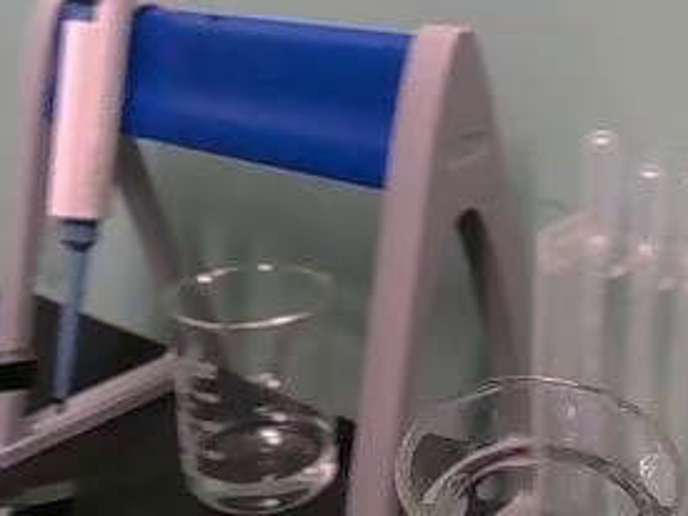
> Quick one: depth of the spot at 509,336? Roughly is fine.
497 millimeters
> i need the depth for the spot at 101,256
Roughly is fine.
797 millimeters
> For the spot at 419,123 and the spot at 303,502, which is farther from the camera?
the spot at 303,502
> Please compute the straight-line distance between the spot at 509,336 and the spot at 419,123. Roughly is fine.
139 millimeters
> As seen in the photo, which lies farther from the camera: the spot at 13,186 or the spot at 459,83?
the spot at 13,186
> Let me check the distance from the spot at 13,186 to the spot at 303,502. Roughly is fine.
240 millimeters
> Depth to the spot at 421,319, please. Roughly is fine.
426 millimeters
